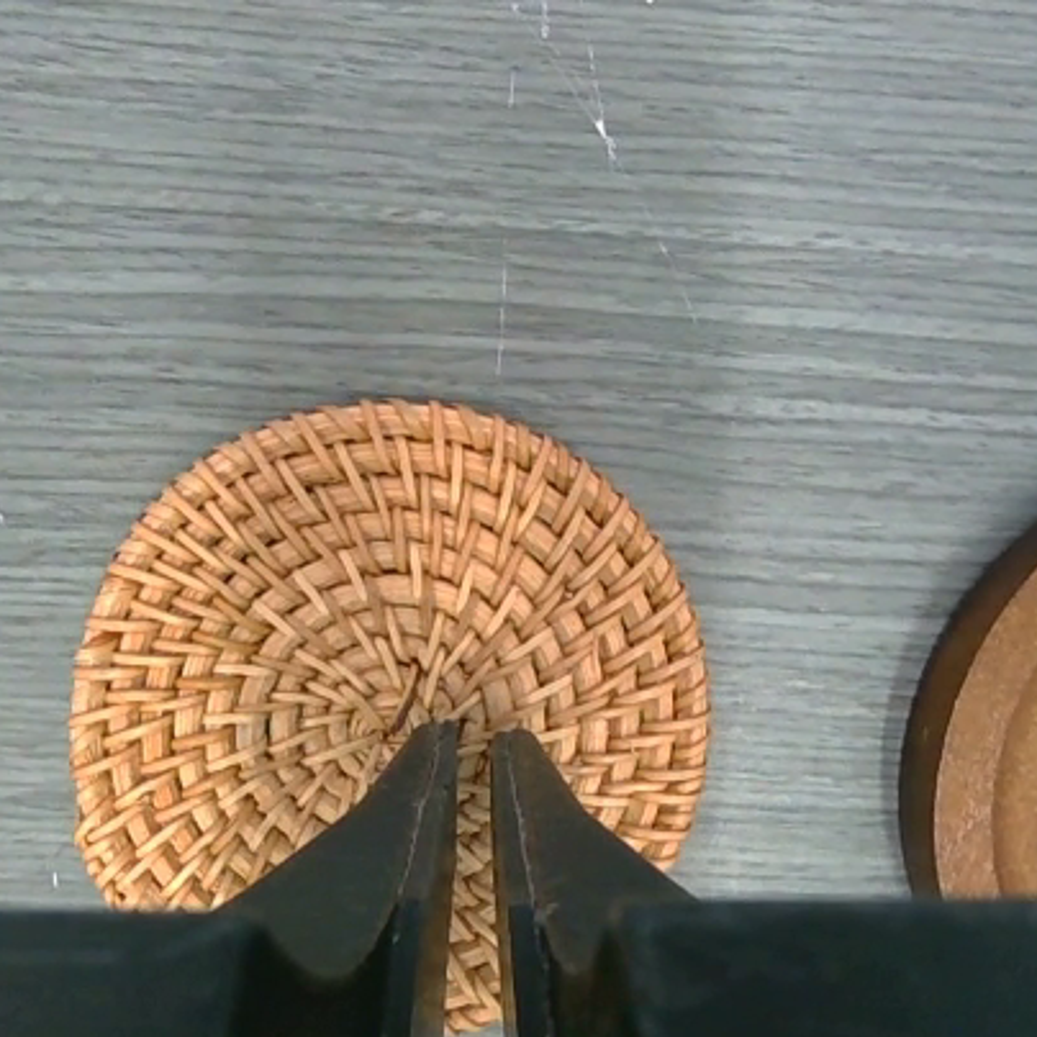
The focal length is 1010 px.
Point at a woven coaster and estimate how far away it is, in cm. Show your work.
Pixel: (373, 571)
Endpoints: (104, 586), (694, 804)
Size in pixels = sqrt((694 - 104)**2 + (804 - 586)**2) = 629 px
Actual size ~ 9.5 cm
Depth = focal length * actual size / size in pixels = 1010 * 9.5 / 629 = 15.3 cm
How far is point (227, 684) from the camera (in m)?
0.149
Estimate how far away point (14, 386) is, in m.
0.148
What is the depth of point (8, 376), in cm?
14.8
